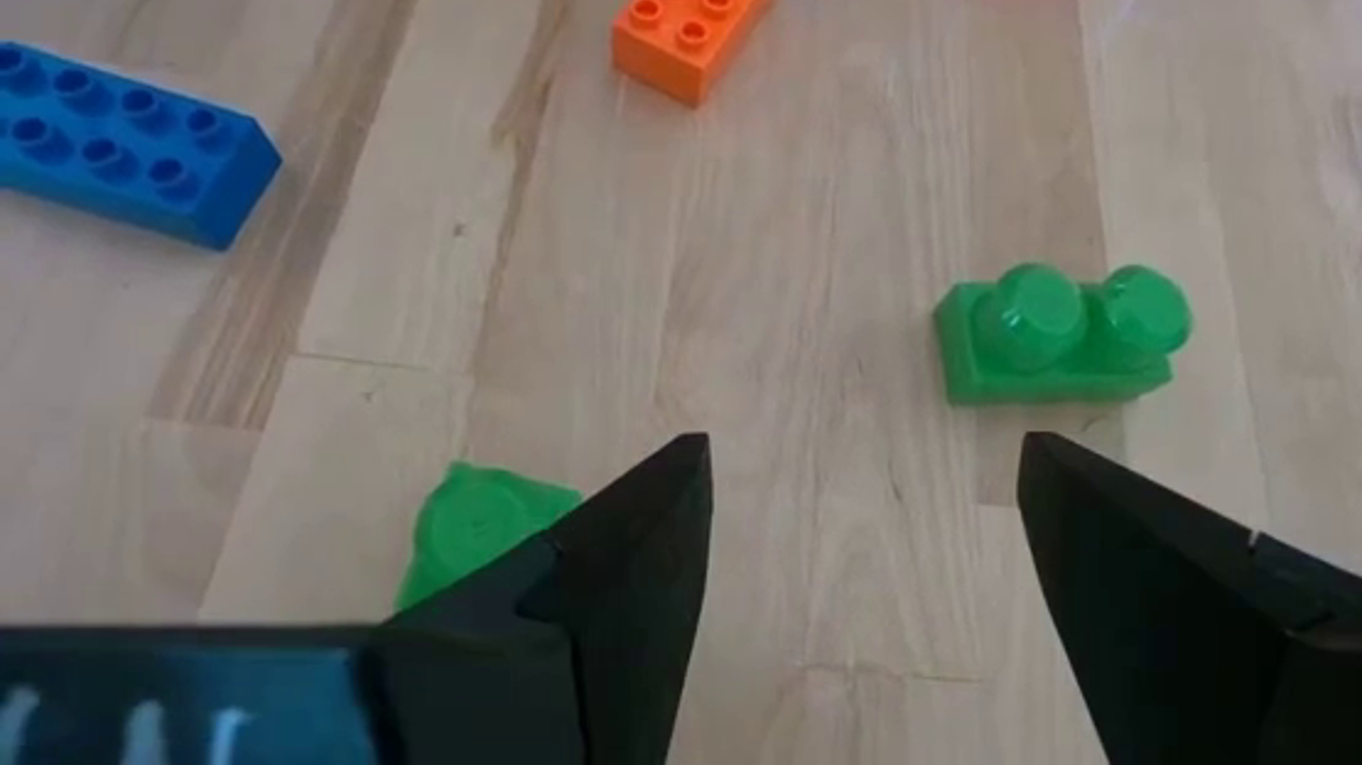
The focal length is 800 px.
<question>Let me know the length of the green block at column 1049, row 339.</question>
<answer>approximately 6.7 cm</answer>
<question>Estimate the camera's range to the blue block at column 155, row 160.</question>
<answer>approximately 19.3 cm</answer>
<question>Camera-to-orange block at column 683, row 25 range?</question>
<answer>approximately 24.0 cm</answer>
